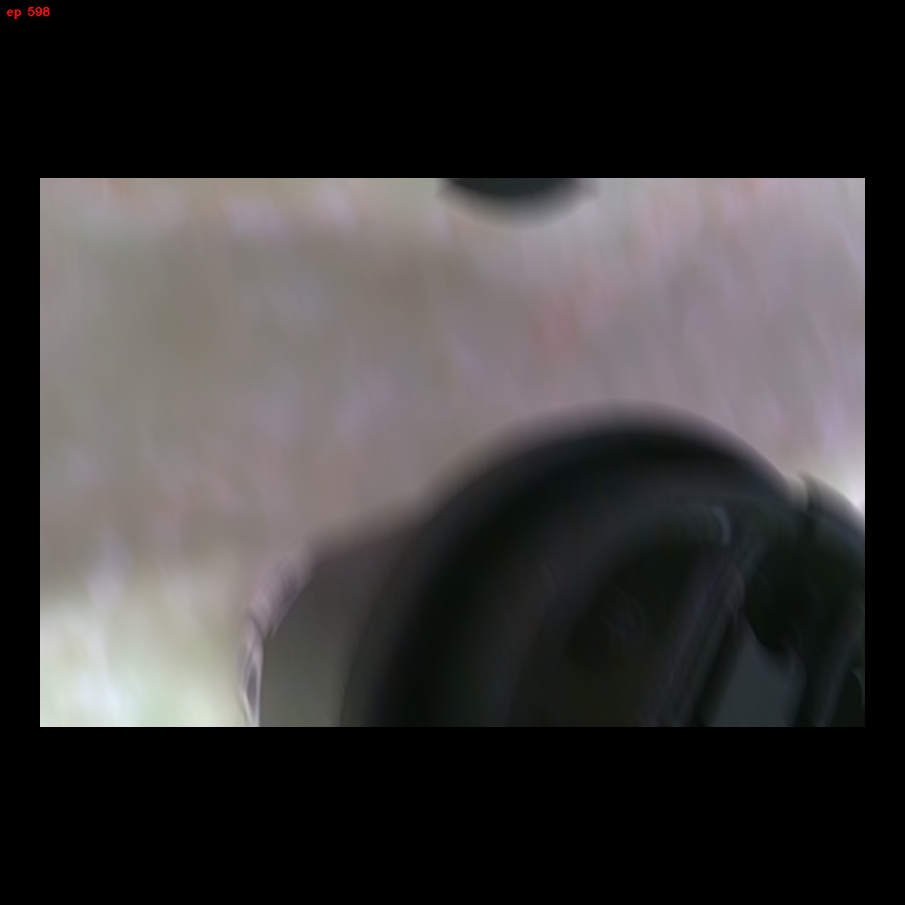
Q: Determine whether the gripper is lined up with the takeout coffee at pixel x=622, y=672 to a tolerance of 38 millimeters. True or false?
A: True
